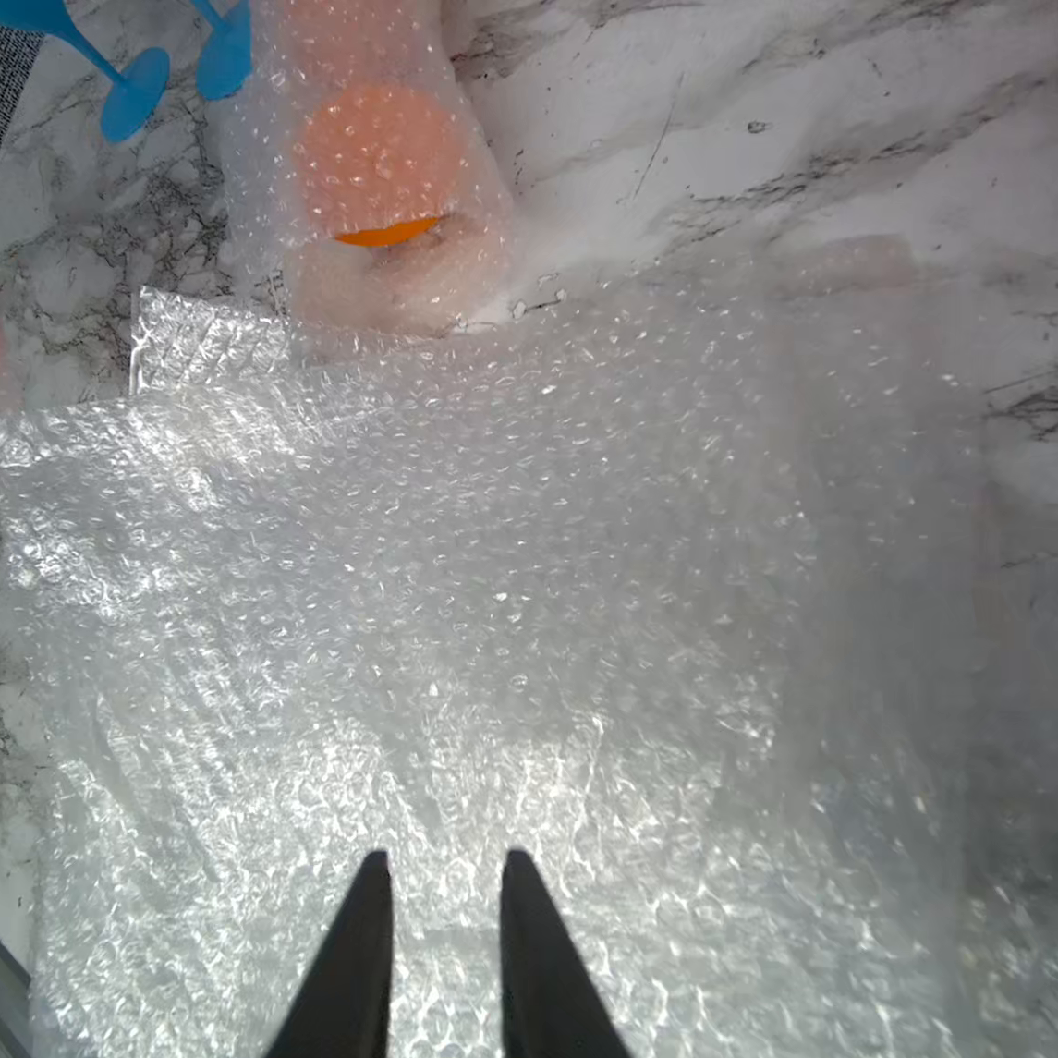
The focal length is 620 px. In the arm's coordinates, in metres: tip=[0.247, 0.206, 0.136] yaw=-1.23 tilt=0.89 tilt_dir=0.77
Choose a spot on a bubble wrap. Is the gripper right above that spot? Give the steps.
Bubble wrap: at (354, 148)
Spot straight below the gripper: (624, 823)
Gap right in the picture: about -0.071 m
Gap up in the picture: about 0.226 m
Picture right, in the arm's axes = (cos(yaw), sin(yaw)) = (cos(-1.23), sin(-1.23)) = (0.334, -0.942)
Picture up, in the arm's axes = (-sin(yaw), cos(yaw)) = (0.942, 0.334)
Move = gap right * picture right + gap up * picture up = -0.071 * (0.334, -0.942) + 0.226 * (0.942, 0.334) = (0.189, 0.142) m
Goal = tip + move = (0.247, 0.206) + (0.189, 0.142) = (0.436, 0.348) m
Distance to move = sqrt(0.189^2 + 0.142^2) = 0.236 m
Lined up (within 0.02 m)? 0.236 >= 0.02, so no
